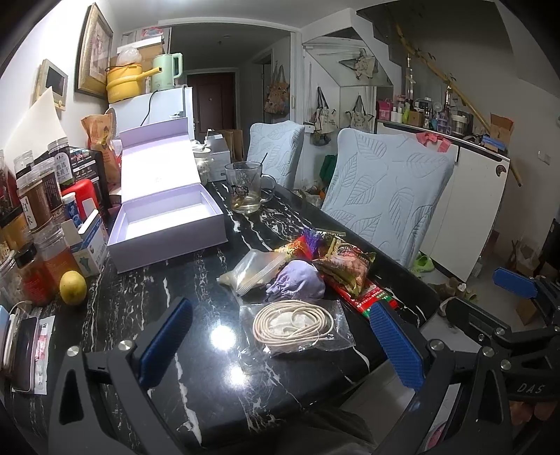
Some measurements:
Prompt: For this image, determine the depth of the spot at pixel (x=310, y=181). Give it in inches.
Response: approx. 96.1 inches

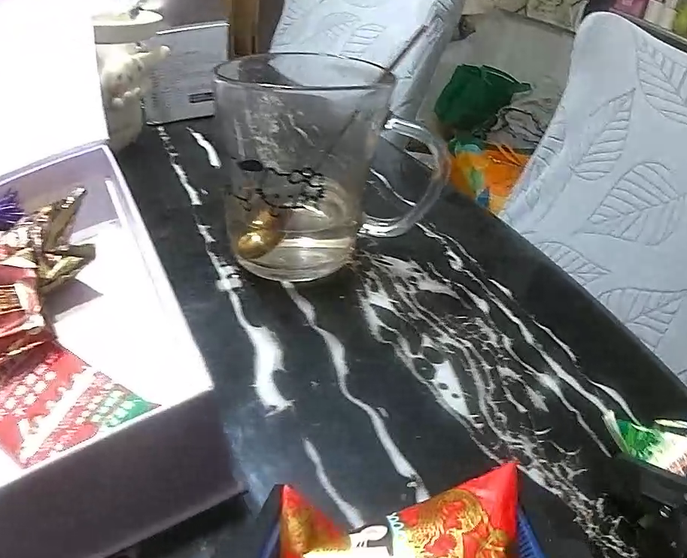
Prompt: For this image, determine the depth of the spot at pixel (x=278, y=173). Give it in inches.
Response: approx. 8.0 inches

